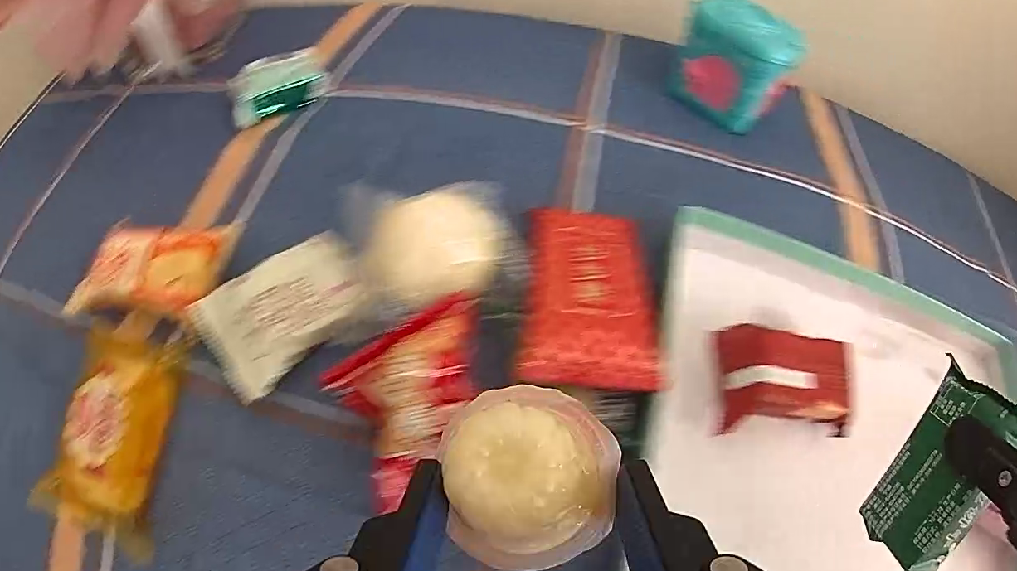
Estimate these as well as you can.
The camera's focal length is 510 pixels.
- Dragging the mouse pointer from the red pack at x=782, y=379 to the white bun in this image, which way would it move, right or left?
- Left
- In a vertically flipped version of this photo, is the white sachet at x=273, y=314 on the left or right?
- Left
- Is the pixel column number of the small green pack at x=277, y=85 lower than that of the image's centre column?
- Yes
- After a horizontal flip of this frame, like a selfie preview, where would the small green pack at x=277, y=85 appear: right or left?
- Right
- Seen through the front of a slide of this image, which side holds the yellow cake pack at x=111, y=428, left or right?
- Left
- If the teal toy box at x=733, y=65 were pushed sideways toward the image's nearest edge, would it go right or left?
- Right
